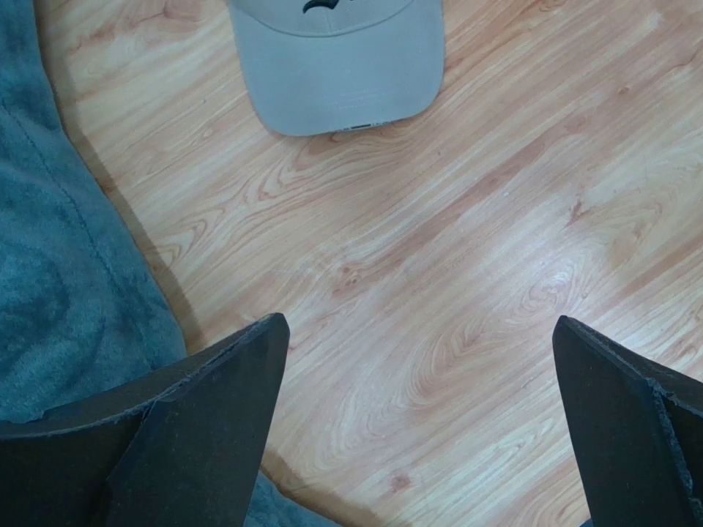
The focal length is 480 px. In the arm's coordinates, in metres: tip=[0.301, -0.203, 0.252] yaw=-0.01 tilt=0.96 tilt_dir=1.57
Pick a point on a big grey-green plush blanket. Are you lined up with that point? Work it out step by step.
Big grey-green plush blanket: at (24, 252)
Going straight down, the gripper lands at: (428, 317)
Offset right in the picture ≈ -0.257 m
Offset up in the picture ≈ 0.039 m
Picture right, in the arm's axes = (cos(yaw), sin(yaw)) = (cos(-0.01), sin(-0.01)) = (1.000, -0.010)
Picture up, in the arm's axes = (-sin(yaw), cos(yaw)) = (0.010, 1.000)
Move = offset right × picture right + offset up × picture up = -0.257 × (1.000, -0.010) + 0.039 × (0.010, 1.000) = (-0.257, 0.042) m
Target = tip + move = (0.301, -0.203) + (-0.257, 0.042) = (0.044, -0.161) m
Distance to move = √((-0.257)² + 0.042²) = 0.260 m
Lined up (within 0.02 m)? 0.260 ≥ 0.02, so no
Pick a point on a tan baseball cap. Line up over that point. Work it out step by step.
Tan baseball cap: at (338, 61)
Going straight down, the gripper lands at: (428, 317)
Offset right in the picture ≈ -0.070 m
Offset up in the picture ≈ 0.195 m
Picture right, in the arm's axes = (cos(yaw), sin(yaw)) = (cos(-0.01), sin(-0.01)) = (1.000, -0.010)
Picture up, in the arm's axes = (-sin(yaw), cos(yaw)) = (0.010, 1.000)
Move = offset right × picture right + offset up × picture up = -0.070 × (1.000, -0.010) + 0.195 × (0.010, 1.000) = (-0.068, 0.196) m
Target = tip + move = (0.301, -0.203) + (-0.068, 0.196) = (0.233, -0.007) m
Distance to move = √((-0.068)² + 0.196²) = 0.207 m
Lined up before the move (within 0.02 m)? 0.207 ≥ 0.02, so no
